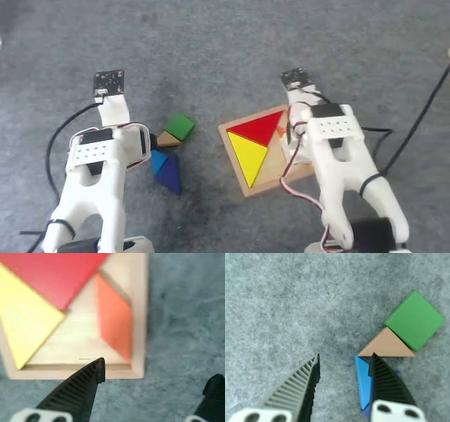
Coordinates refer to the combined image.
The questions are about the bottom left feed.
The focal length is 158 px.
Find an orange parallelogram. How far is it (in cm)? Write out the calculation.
Location: (114, 320)
Edges: (99, 319), (132, 318)
Apparent size = √((132 − 99)² + (319 − 318)²) = 33 px
Physical size ≈ 2.7 cm
Distance = focal length × physical size ÷ apparent size = 158 × 2.7 ÷ 33 = 12.9 cm
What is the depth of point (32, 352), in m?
0.144
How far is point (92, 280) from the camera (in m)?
0.122
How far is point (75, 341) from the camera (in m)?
0.141
